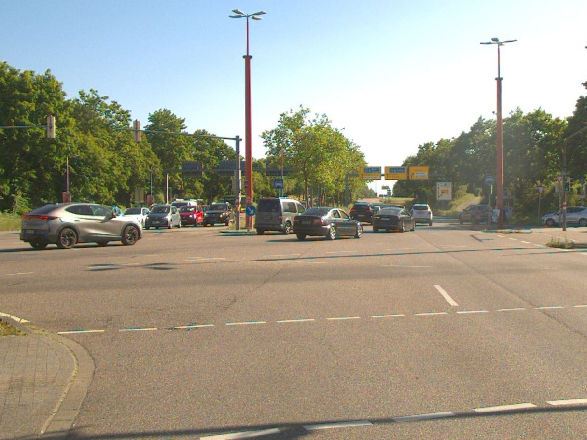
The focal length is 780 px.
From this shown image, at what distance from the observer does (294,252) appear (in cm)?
2554

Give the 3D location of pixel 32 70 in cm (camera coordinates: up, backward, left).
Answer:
(1203, -6798, 2199)

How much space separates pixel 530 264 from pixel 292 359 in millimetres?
13369

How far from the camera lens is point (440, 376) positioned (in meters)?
7.19

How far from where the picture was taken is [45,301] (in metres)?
13.0

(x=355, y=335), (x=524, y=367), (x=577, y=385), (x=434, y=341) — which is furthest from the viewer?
(x=355, y=335)

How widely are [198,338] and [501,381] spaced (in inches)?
154

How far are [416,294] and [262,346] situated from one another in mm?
5316

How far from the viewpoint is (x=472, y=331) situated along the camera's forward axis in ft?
31.8

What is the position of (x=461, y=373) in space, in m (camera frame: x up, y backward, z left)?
(-1.37, -7.21, -1.57)

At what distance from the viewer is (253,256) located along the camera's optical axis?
23335 mm

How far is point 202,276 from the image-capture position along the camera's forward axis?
670 inches

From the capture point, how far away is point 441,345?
877 centimetres

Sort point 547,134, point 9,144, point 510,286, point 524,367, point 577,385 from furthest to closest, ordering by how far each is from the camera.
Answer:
point 547,134 > point 9,144 > point 510,286 > point 524,367 > point 577,385

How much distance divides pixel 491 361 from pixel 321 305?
4.70m

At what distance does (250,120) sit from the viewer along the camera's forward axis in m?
48.2

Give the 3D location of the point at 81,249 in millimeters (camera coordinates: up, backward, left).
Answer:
(-970, -28313, 7426)

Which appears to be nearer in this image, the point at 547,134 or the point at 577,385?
the point at 577,385

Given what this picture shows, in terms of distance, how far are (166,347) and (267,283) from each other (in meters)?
6.71

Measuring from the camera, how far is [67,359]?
8344 mm

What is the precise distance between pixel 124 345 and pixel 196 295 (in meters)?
4.59

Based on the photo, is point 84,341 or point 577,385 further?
point 84,341
